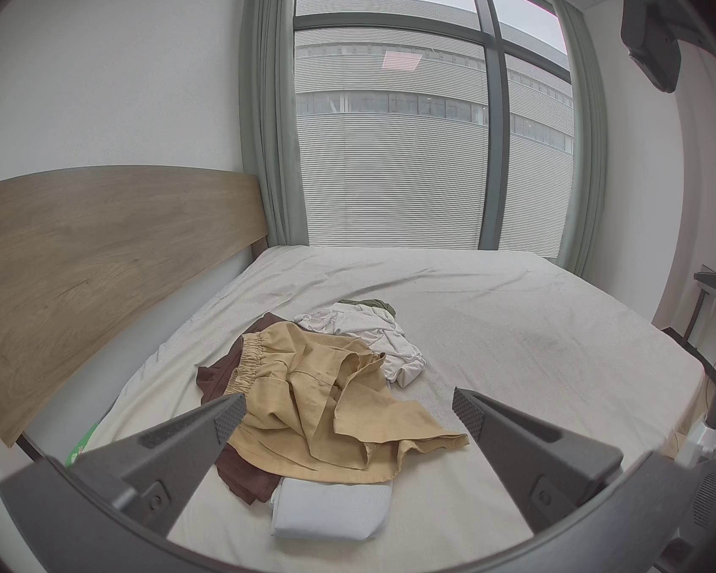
1. What's the depth of the spot at x=407, y=266 in this frame?
about 104.9 centimetres
2. What's the depth of the spot at x=261, y=177 in this frame?
about 117.3 centimetres
3. What's the depth of the spot at x=372, y=477 in this frame?
about 23.8 centimetres
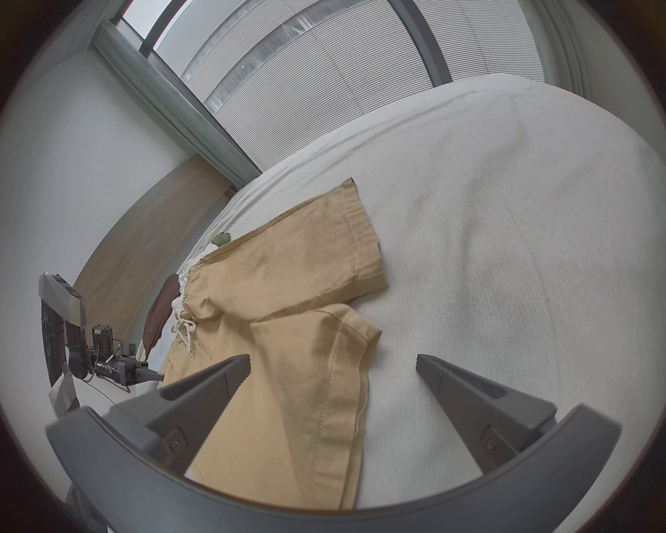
4. What's the depth of the spot at x=372, y=352 in this frame?
about 11.3 centimetres
5. What's the depth of the spot at x=357, y=171 in this frame?
about 31.4 centimetres
6. What's the depth of the spot at x=221, y=194 in this frame?
about 118.0 centimetres
